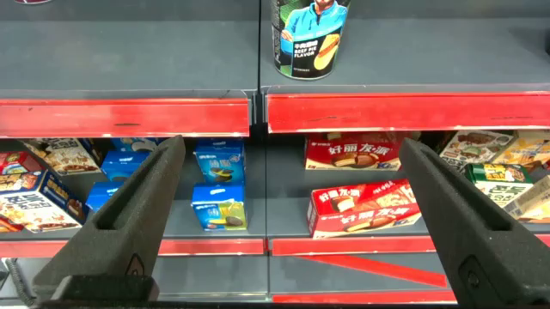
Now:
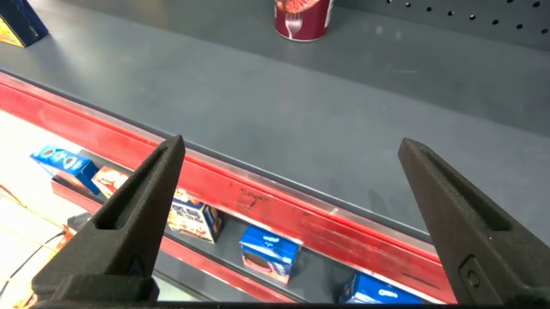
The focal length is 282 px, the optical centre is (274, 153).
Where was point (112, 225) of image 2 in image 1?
on the gripper
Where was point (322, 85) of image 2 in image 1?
[59, 29]
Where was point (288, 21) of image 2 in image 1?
out of view
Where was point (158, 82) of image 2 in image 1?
out of view
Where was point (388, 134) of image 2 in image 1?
[113, 50]
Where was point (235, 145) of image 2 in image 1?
out of view
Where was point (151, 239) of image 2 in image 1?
on the gripper
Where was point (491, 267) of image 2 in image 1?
on the gripper
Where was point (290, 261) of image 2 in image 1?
hidden
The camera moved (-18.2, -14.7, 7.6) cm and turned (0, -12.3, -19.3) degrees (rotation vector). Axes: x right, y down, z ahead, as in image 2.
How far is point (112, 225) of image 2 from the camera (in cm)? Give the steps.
Same point in image 1: it moves with the camera, so can't triangulate
Depth by eye ≈ 8.1 cm
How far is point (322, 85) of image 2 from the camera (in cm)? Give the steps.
Same point in image 1: (59, 29)
Lens distortion: small
With the camera's turn undone = (59, 29) rotated by (0, 12.3, 19.3) degrees = (186, -5)
Disparity in x = 186 - 322 = -136 px
Pixels from centre = 186 - 274 = -88 px
Depth = (focal length * move right - pixels from centre * move ahead) / disparity = (282 * (-18.2) - (-88) * 7.6) / (-136) = (-5132.4 - (-668.8)) / (-136) = -4463.6 / (-136) = 32.8 cm
